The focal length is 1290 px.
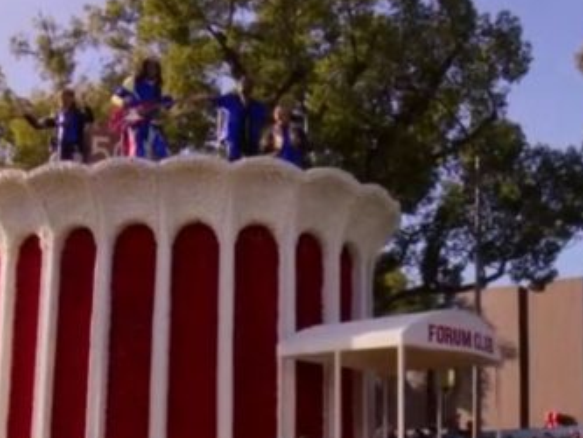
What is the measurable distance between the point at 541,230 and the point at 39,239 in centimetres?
1343

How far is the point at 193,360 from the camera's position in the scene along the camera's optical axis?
14.5 metres

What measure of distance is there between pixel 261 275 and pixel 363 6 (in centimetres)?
1187

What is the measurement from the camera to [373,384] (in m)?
15.8

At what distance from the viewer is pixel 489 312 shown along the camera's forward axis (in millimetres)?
43307

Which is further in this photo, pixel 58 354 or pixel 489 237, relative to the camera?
pixel 489 237

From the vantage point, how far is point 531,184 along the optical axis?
85.8ft

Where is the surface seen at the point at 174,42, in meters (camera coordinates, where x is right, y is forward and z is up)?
(-2.34, 26.23, 3.52)

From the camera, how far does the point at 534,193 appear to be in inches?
1030

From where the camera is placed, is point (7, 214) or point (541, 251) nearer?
point (7, 214)

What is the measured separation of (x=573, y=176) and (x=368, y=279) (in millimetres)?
11657

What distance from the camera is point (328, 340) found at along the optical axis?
14.0 m

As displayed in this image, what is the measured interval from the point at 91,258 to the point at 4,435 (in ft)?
7.36

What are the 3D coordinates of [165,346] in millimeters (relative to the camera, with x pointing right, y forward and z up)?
(-1398, 14389, -1412)

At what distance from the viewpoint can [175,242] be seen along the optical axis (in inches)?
584

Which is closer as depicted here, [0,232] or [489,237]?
[0,232]

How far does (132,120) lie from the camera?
16.7 m

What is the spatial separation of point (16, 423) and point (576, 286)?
29.3 meters

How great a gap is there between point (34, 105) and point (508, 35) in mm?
10882

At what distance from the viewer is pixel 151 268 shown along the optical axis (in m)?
14.8

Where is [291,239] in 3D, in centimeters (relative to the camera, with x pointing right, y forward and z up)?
(0, 1480, -23)
